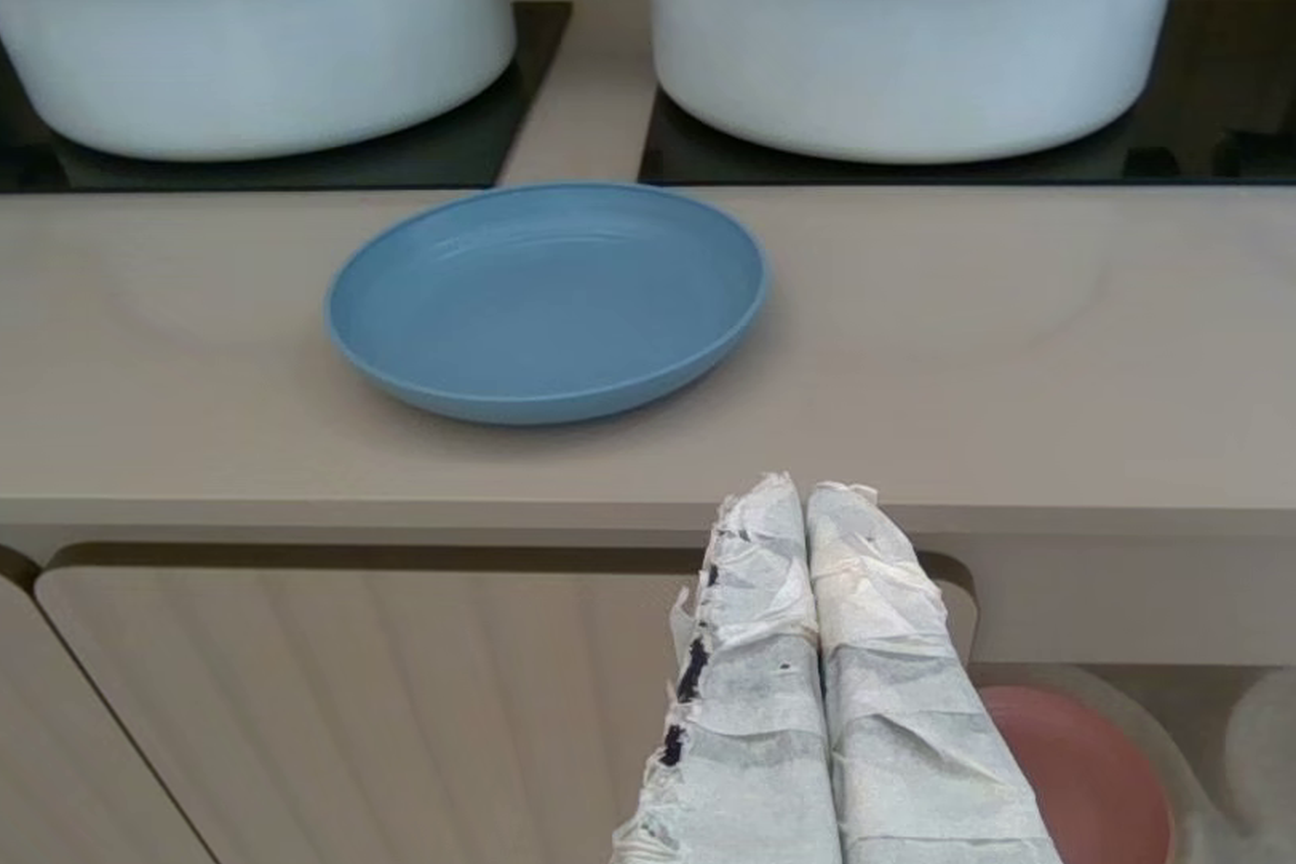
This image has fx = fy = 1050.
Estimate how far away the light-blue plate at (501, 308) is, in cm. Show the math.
Actual size ~ 19.8 cm
Edges: (324, 326), (771, 283)
Size in pixels = sqrt((771 - 324)**2 + (326 - 283)**2) = 449 px
Distance from the camera = focal length * actual size / size in pixels = 1050 * 19.8 / 449 = 46.3 cm
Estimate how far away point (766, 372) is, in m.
0.46
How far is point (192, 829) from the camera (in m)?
0.57
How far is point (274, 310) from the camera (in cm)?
50.8
